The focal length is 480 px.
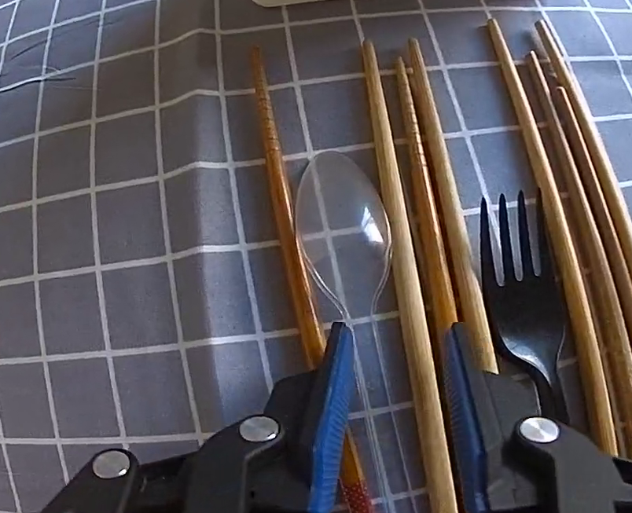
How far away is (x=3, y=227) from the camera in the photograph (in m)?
0.153

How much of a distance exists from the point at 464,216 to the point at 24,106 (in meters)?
0.173

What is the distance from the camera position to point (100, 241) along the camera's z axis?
0.492 ft

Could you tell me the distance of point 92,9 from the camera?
173mm

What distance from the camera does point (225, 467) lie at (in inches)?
2.90

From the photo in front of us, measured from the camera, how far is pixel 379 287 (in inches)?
5.66

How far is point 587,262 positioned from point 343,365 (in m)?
0.092

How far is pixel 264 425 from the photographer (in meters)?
0.084

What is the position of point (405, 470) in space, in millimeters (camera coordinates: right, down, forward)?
(24, 64, 132)

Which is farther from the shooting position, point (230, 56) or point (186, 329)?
point (230, 56)

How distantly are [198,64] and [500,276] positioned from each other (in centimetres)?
12.7

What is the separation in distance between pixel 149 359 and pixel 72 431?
0.039m

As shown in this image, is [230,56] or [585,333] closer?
[585,333]

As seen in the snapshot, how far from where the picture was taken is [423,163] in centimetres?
14.9

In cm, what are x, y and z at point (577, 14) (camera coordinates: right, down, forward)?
(10.8, -10.3, 16.5)

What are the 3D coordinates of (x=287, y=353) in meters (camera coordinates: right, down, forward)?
(-0.009, 0.028, 0.140)

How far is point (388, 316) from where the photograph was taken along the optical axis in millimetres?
142

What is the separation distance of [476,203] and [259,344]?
0.081 meters

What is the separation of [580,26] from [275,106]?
13.1cm

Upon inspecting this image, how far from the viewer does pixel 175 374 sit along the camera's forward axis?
140mm

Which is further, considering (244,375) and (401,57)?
(401,57)
